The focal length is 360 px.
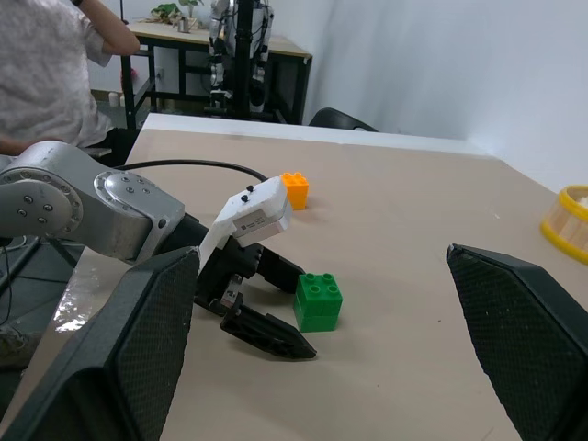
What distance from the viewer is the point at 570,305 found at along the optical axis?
0.07 m

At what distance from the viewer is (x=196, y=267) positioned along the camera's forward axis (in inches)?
3.72

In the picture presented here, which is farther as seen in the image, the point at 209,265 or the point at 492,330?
the point at 209,265

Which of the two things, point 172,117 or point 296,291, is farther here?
point 172,117

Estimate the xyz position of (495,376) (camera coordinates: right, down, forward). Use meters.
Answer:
(0.045, 0.035, 0.081)

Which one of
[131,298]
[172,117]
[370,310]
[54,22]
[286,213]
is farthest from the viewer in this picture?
[54,22]

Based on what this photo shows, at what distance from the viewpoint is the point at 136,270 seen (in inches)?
2.95

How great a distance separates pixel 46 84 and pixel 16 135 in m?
0.16

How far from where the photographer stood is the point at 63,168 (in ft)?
0.76

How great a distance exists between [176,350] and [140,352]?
1.8 cm

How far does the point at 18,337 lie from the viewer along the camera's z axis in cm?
102.5

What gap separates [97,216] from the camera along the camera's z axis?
9.44 inches

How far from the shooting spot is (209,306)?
26.5 centimetres

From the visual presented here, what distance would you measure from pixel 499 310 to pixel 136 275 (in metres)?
0.08

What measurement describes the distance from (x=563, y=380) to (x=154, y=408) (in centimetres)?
7.3

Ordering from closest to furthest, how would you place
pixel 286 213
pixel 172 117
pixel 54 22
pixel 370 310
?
pixel 286 213
pixel 370 310
pixel 172 117
pixel 54 22

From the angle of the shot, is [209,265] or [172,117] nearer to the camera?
[209,265]

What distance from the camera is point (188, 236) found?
26.8 centimetres

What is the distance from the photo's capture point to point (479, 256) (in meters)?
0.09

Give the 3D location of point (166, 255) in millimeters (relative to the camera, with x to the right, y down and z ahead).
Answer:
(-30, 8, 86)

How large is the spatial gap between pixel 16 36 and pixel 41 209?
0.98m

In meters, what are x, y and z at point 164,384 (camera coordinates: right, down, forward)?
(-0.026, 0.033, 0.073)
